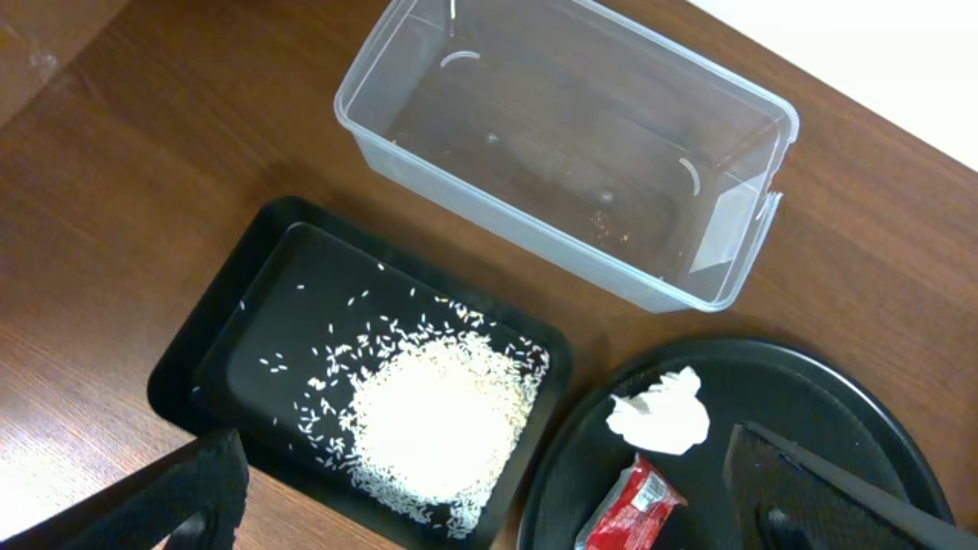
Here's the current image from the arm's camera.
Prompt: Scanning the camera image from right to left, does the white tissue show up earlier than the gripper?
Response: yes

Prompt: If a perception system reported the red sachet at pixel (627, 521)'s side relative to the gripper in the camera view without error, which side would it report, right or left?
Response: right

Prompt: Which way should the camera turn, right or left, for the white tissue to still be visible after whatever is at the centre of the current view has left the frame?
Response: right

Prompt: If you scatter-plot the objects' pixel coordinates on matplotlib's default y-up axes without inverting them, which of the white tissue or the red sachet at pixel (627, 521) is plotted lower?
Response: the white tissue

